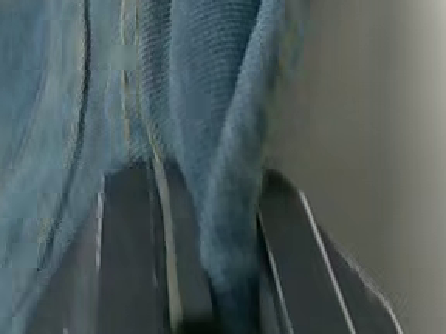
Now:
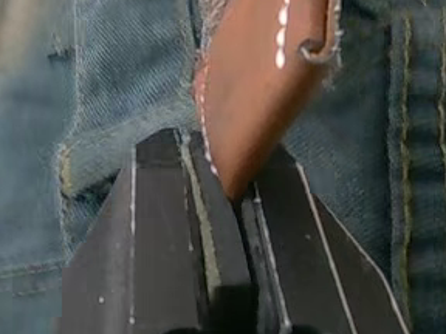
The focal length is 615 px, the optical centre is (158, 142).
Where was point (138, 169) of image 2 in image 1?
on the gripper
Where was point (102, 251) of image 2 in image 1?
on the gripper
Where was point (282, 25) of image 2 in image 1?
moved
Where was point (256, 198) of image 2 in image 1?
on the gripper
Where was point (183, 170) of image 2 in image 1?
on the gripper
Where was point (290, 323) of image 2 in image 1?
on the gripper
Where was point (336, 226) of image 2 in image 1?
on the gripper
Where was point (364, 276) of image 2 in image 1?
on the gripper
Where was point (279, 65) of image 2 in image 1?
moved
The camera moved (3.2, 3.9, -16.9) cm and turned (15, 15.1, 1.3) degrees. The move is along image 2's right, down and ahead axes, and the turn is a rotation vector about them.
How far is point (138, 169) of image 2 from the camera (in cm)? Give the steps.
Match in image 1: it moves with the camera, so can't triangulate
Depth ≈ 7.2 cm
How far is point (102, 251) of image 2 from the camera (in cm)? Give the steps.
Match in image 1: it moves with the camera, so can't triangulate
Depth ≈ 6.5 cm
